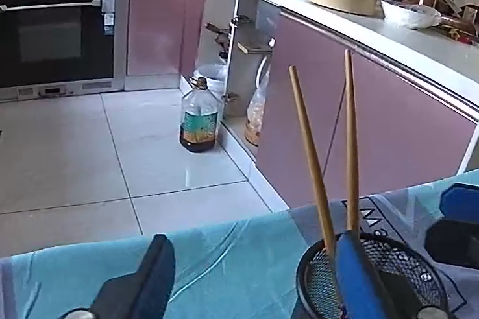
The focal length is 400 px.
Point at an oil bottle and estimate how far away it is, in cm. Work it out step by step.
Position in the image: (196, 124)
Edge pixels: (197, 152), (203, 76)
Size in pixels = sqrt((203 - 197)^2 + (152 - 76)^2) = 76 px
Actual size ≈ 32.8 cm
Distance = focal length * actual size / size in pixels = 400 * 32.8 / 76 = 172.6 cm
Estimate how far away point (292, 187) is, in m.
1.268
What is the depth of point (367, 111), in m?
0.892
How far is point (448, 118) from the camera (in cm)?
68.2
